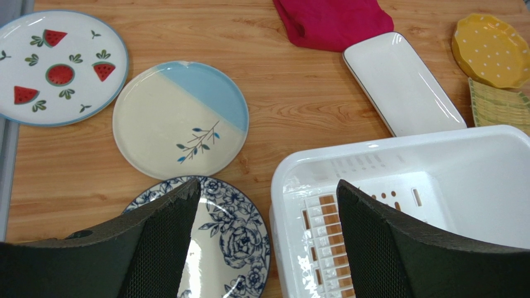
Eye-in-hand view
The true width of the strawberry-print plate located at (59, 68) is 3.8 centimetres.
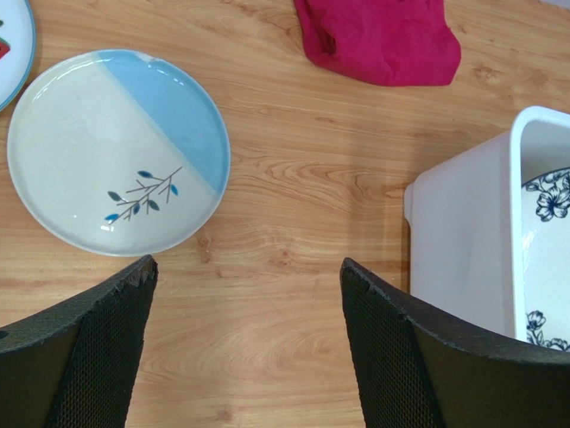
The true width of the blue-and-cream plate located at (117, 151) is 21.0 centimetres.
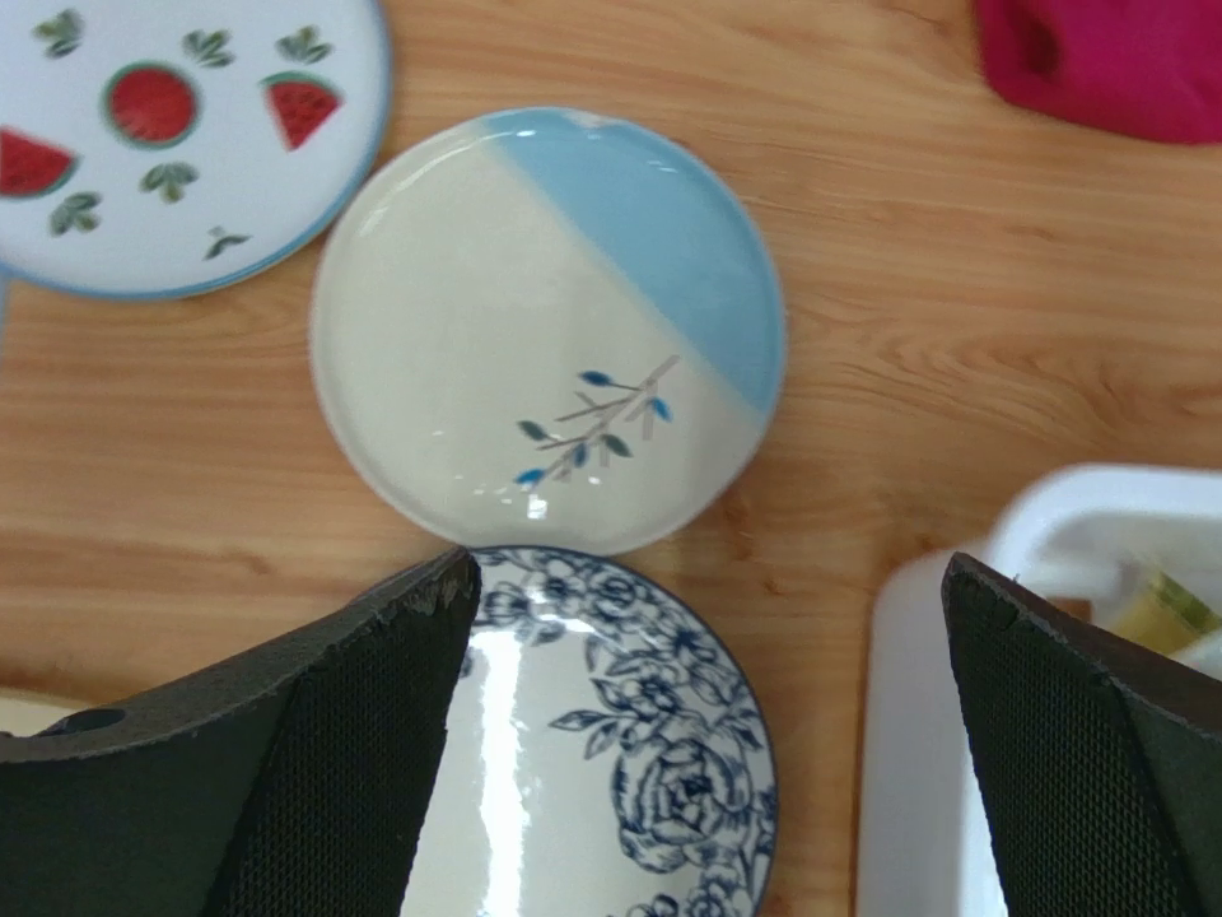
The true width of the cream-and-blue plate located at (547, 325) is 20.9 centimetres.
